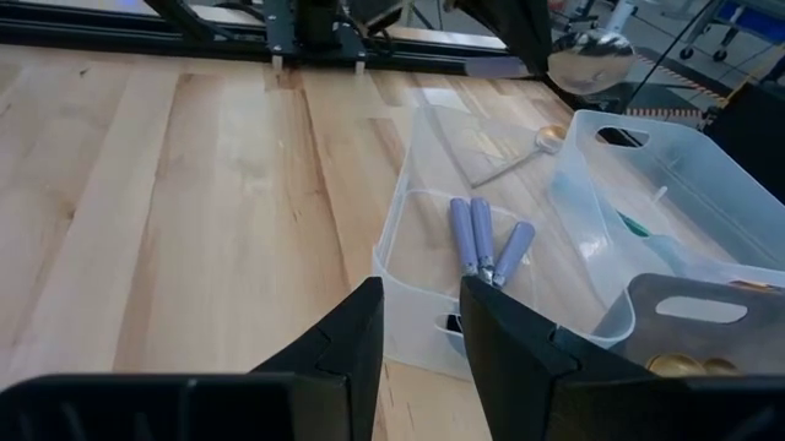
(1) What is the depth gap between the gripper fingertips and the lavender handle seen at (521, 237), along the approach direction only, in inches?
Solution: 8.6 inches
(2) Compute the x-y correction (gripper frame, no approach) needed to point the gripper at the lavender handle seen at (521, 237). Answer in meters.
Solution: right by 0.102 meters and down by 0.076 meters
